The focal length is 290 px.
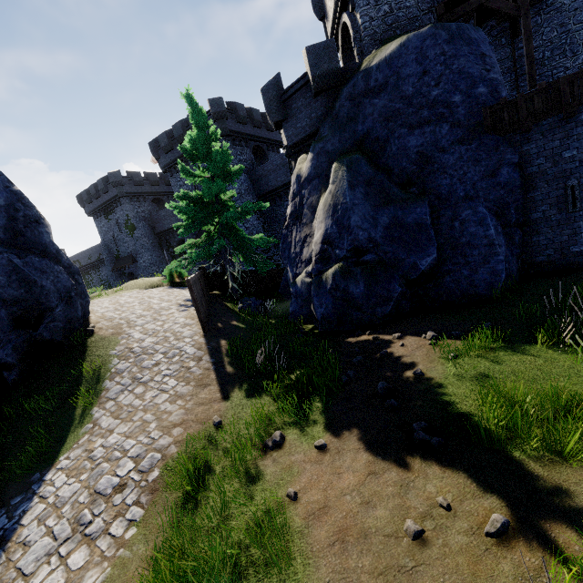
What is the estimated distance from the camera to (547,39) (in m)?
13.2

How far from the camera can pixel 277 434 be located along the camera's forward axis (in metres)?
5.52

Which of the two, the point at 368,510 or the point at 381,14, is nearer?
the point at 368,510

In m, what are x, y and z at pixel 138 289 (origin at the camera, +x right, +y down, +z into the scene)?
(-9.53, -0.14, 18.20)

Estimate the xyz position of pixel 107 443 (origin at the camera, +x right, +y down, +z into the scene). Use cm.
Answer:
(-397, 327, 628)

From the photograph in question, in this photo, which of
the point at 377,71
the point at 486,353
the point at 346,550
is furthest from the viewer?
the point at 377,71

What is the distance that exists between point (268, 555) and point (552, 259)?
39.3ft

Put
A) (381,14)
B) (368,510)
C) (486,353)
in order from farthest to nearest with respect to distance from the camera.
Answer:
(381,14) > (486,353) > (368,510)

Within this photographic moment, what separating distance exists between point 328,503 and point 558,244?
1112cm

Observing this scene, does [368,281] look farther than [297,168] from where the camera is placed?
No

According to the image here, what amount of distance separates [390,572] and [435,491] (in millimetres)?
1158

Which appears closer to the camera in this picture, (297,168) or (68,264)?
(68,264)

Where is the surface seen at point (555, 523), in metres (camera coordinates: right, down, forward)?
(2.71, 2.38, 2.99)

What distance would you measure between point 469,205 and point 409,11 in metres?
10.6

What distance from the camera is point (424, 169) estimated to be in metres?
10.3

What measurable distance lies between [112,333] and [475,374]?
1145 centimetres

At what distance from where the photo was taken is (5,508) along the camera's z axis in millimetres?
5500

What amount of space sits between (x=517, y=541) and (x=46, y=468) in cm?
830

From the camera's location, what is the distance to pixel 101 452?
19.9ft

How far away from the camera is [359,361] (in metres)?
7.60

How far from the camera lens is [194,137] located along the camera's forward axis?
1394 cm

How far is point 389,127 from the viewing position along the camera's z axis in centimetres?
1112

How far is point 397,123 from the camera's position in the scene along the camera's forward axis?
1095 centimetres
